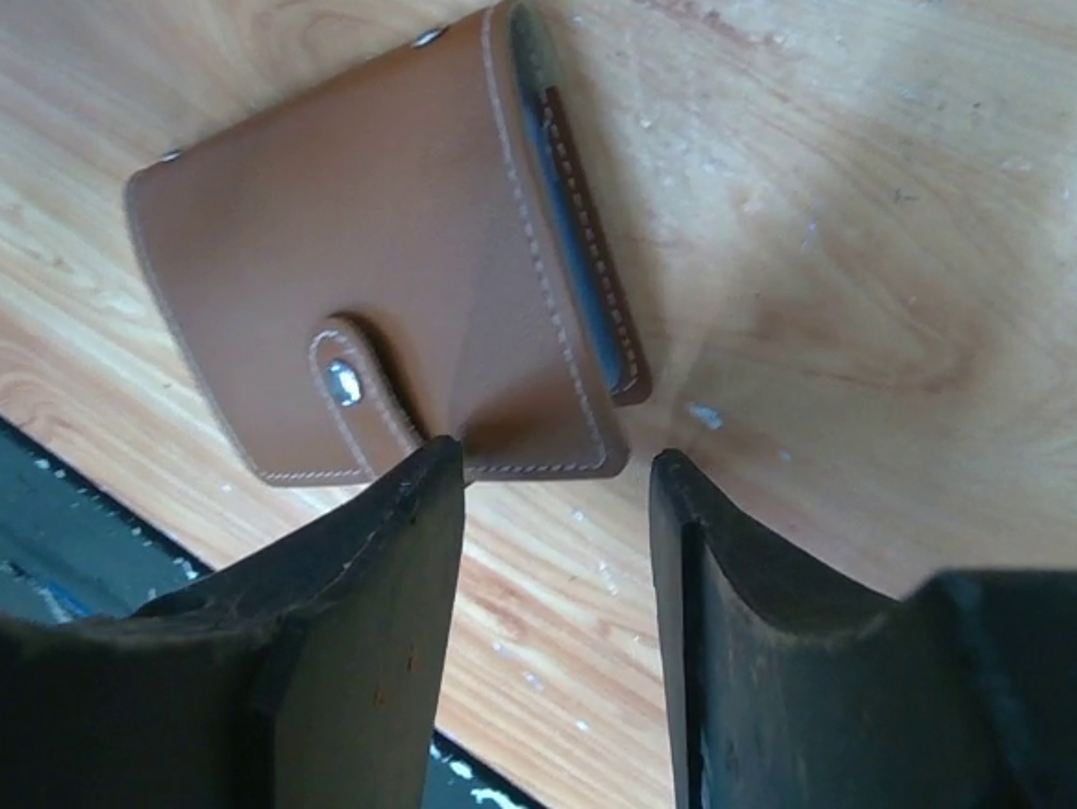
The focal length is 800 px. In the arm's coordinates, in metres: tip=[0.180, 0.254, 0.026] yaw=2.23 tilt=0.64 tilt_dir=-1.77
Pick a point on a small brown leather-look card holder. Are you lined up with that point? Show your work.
Small brown leather-look card holder: at (372, 248)
Going straight down, the gripper lands at: (554, 456)
Error right in the picture ≈ -0.033 m
Error up in the picture ≈ 0.038 m
Picture right, in the arm's axes = (cos(yaw), sin(yaw)) = (cos(2.23), sin(2.23)) = (-0.612, 0.790)
Picture up, in the arm's axes = (-sin(yaw), cos(yaw)) = (-0.790, -0.612)
Move = error right × picture right + error up × picture up = -0.033 × (-0.612, 0.790) + 0.038 × (-0.790, -0.612) = (-0.010, -0.049) m
Goal = tip + move = (0.180, 0.254) + (-0.010, -0.049) = (0.170, 0.205) m
Distance to move = √((-0.010)² + (-0.049)²) = 0.050 m
Lined up (within 0.02 m)? 0.050 ≥ 0.02, so no
